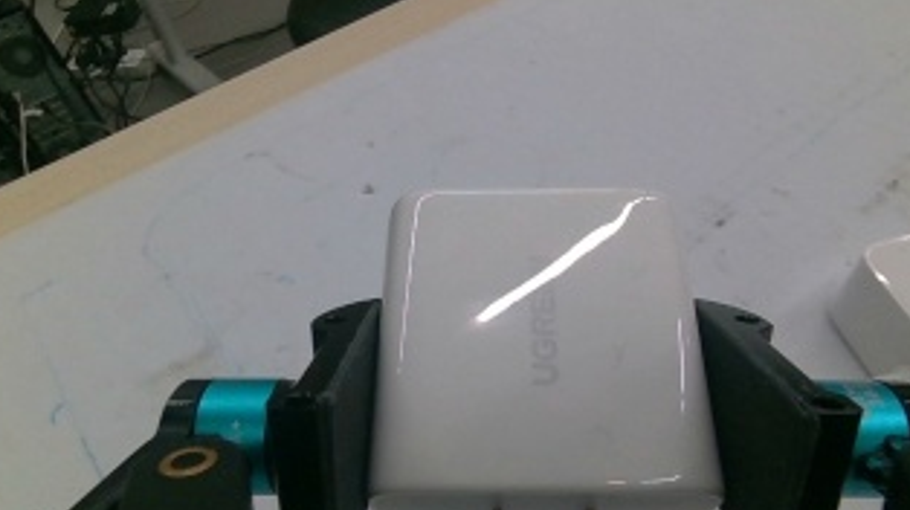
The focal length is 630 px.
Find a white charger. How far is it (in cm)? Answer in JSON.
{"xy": [543, 421], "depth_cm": 7.5}
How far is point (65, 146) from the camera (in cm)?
134.2
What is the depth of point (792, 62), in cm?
31.1
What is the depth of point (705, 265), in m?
0.240
